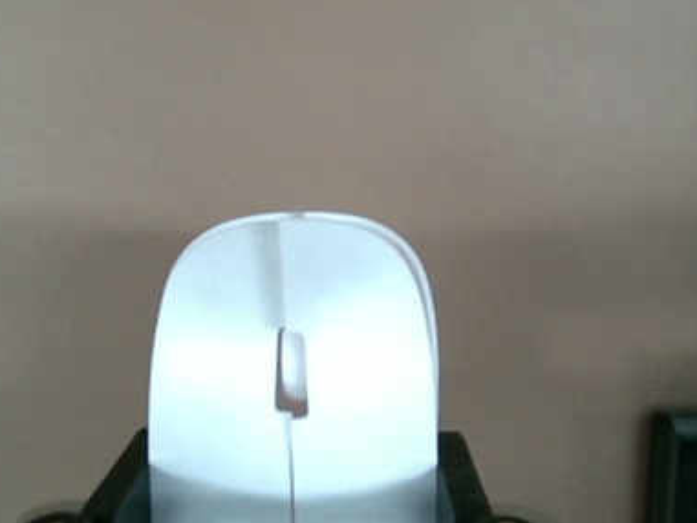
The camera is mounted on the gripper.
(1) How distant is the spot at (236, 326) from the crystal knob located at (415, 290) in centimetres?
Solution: crystal knob not found
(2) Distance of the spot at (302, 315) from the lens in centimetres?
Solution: 13.6 cm
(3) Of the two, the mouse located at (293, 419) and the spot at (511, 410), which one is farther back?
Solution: the spot at (511, 410)
